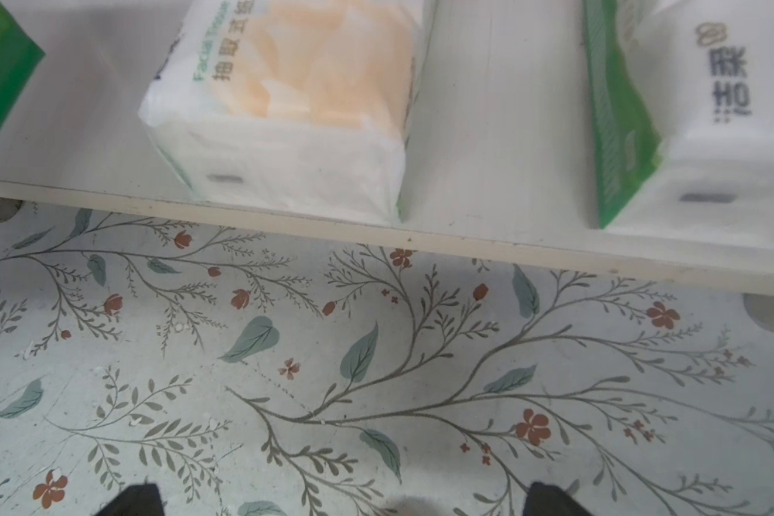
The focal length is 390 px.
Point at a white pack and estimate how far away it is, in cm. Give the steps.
Location: (274, 109)
Opposite edges: (174, 44), (415, 87)
Apparent span = sqrt((415 - 174)^2 + (87 - 44)^2) = 245 px
Physical span ≈ 8.0 cm
Depth = focal length * physical span / apparent span = 390 * 8.0 / 245 = 12.7 cm
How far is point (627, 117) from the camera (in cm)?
13.6
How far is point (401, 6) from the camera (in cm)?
12.9
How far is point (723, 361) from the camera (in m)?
0.197
